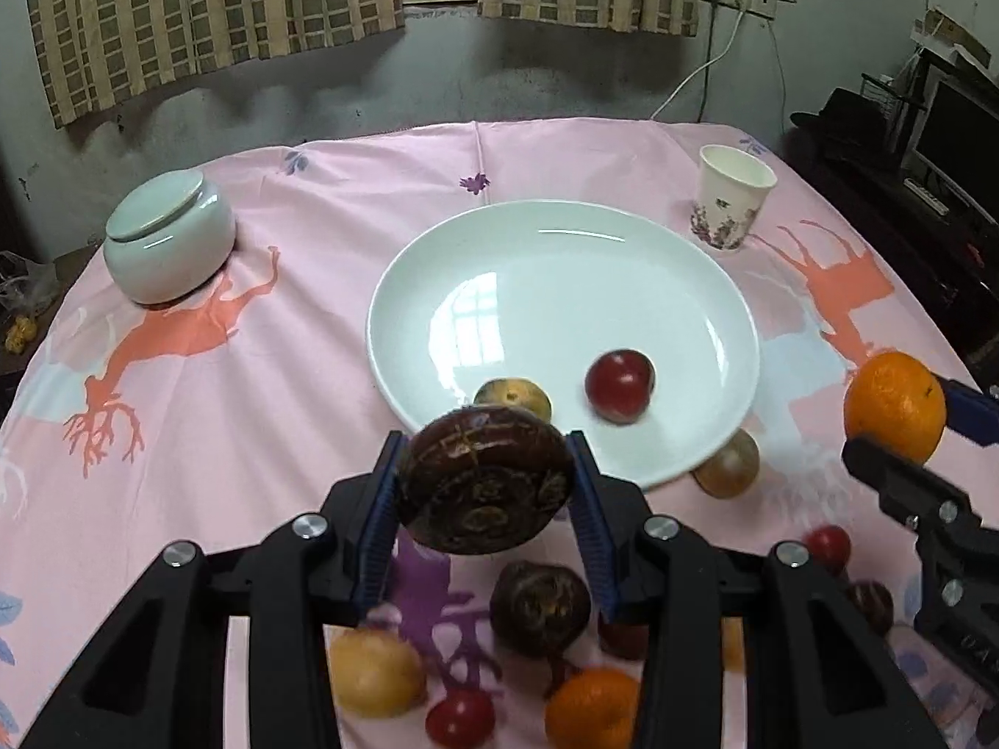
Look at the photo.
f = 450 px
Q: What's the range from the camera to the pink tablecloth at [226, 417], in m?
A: 0.256 metres.
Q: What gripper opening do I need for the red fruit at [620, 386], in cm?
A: 3.8 centimetres.
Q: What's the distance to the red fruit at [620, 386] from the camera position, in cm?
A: 23.0 centimetres.
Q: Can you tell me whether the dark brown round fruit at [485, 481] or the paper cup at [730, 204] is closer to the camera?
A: The dark brown round fruit.
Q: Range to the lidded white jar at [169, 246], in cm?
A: 30.7 centimetres.
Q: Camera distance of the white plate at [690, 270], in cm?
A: 32.2 centimetres.
